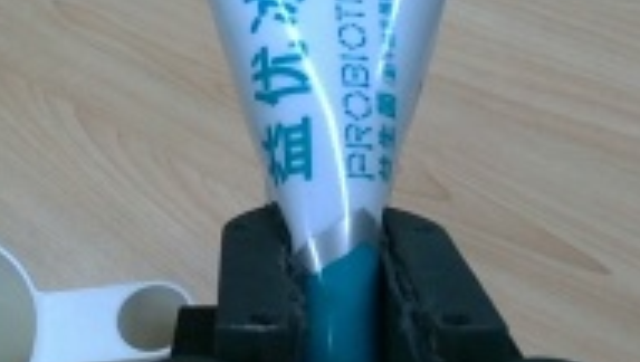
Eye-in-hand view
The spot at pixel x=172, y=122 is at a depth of 0.36 meters.
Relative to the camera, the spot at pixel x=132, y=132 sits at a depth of 0.36 meters.
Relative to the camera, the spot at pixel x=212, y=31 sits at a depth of 0.40 meters.
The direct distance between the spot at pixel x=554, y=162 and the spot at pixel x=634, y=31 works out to 0.10 meters.
